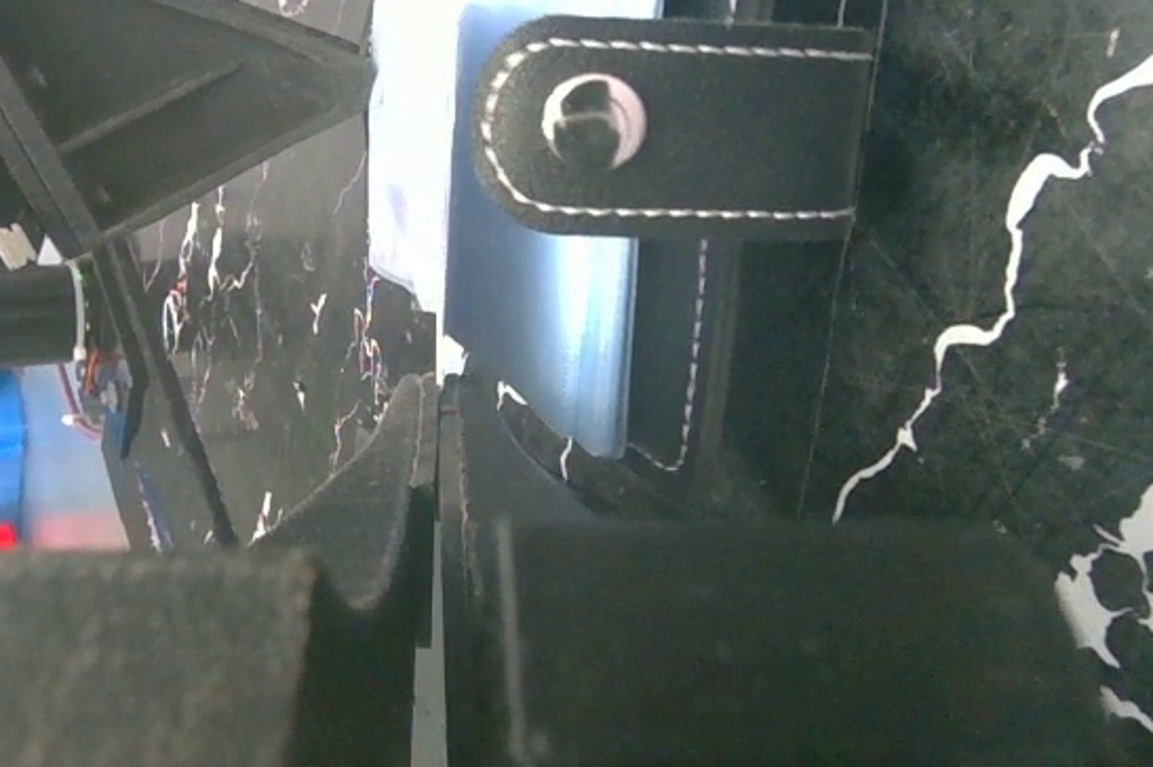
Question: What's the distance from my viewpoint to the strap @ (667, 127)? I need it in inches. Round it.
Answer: About 4 inches

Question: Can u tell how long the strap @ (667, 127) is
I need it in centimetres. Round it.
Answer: About 4 centimetres

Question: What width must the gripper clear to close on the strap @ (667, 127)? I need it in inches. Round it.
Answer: About 1 inch

